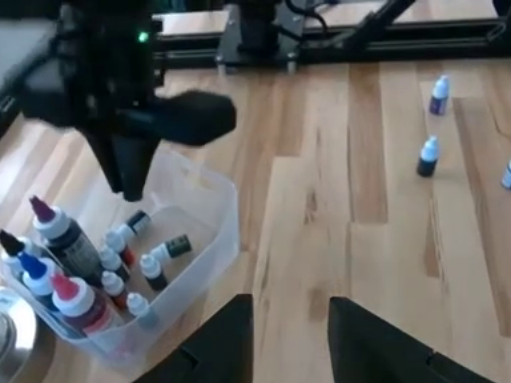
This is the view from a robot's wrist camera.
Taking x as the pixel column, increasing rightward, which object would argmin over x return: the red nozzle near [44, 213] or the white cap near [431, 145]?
The red nozzle.
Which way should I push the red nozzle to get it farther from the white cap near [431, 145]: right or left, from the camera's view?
Left.
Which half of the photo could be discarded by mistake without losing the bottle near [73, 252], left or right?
Right.
